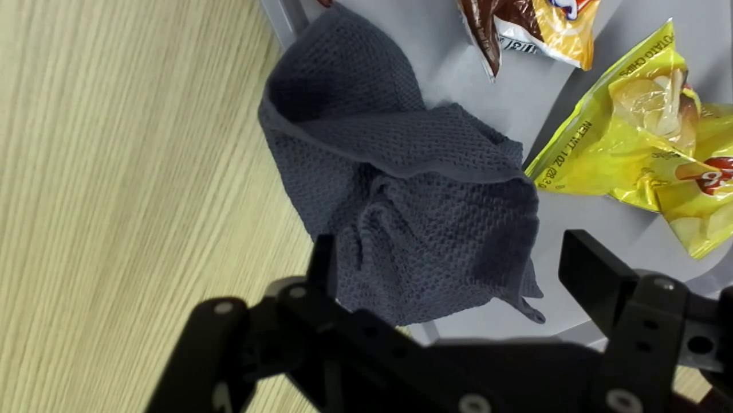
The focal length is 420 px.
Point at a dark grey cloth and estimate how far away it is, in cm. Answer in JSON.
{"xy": [405, 181], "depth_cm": 23.9}
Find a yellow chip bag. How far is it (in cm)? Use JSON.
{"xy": [637, 147], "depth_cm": 26.7}
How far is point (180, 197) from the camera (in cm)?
28.4
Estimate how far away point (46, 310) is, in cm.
30.4
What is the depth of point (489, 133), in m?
0.29
